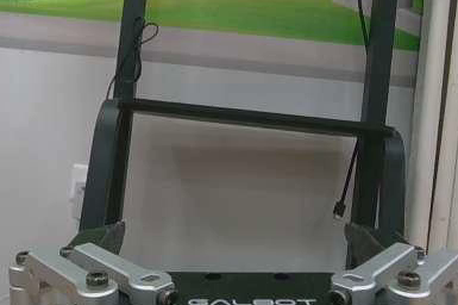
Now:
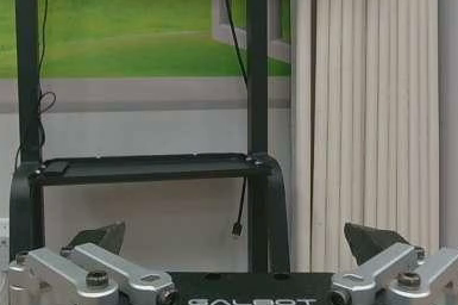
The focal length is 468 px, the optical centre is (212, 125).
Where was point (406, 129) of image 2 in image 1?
out of view
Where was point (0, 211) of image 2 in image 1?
[83, 157]
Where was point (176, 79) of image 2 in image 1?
[286, 40]
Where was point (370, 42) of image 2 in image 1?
out of view
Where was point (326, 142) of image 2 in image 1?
out of view
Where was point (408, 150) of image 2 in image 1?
out of view
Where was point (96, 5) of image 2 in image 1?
out of view
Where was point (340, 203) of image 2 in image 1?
out of view
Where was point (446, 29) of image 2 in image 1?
out of view
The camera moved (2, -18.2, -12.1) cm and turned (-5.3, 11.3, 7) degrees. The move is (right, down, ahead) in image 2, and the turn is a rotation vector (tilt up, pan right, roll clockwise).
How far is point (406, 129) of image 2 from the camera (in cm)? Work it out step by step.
In image 1: out of view, so can't triangulate
Depth by eye ≈ 112.4 cm
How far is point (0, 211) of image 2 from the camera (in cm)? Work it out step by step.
In image 1: (83, 157)
Lens distortion: small
Without the rotation = (83, 157) rotated by (5.3, -11.3, -7) degrees = (-20, 137)
Disparity in y = 137 - 211 = -74 px
Pixels from centre = 137 - 125 = 12 px
Depth = (focal length * move down - pixels from centre * move ahead) / disparity = (468 * (-18.2) - 12 * (-12.1)) / (-74) = (-8517.6 - (-145.2)) / (-74) = -8372.4 / (-74) = 113.1 cm
